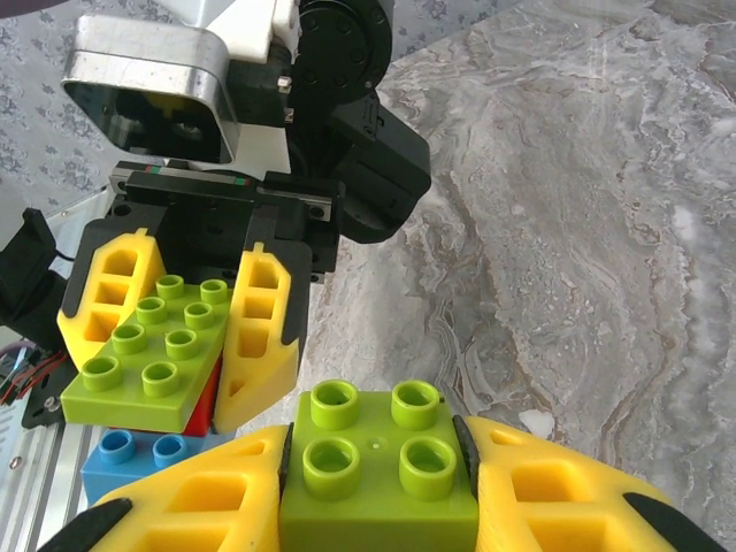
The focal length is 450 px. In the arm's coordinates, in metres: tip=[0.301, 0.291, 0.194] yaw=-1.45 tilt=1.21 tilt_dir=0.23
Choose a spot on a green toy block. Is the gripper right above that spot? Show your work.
Green toy block: pixel (144, 382)
Spot straight below the gripper: (374, 446)
Offset right in the image ~ -0.063 m
Offset up in the image ~ 0.024 m
Image right, in the arm's axes = (cos(yaw), sin(yaw)) = (cos(-1.45), sin(-1.45)) = (0.121, -0.993)
Image up, in the arm's axes = (-sin(yaw), cos(yaw)) = (0.993, 0.121)
Move = offset right * image right + offset up * image up = -0.063 * (0.121, -0.993) + 0.024 * (0.993, 0.121) = (0.016, 0.065) m
Target = tip + move = (0.301, 0.291) + (0.016, 0.065) = (0.317, 0.356) m
Length of the move = sqrt(0.016**2 + 0.065**2) = 0.067 m
Lined up (within 0.02 m)? 0.067 >= 0.02, so no
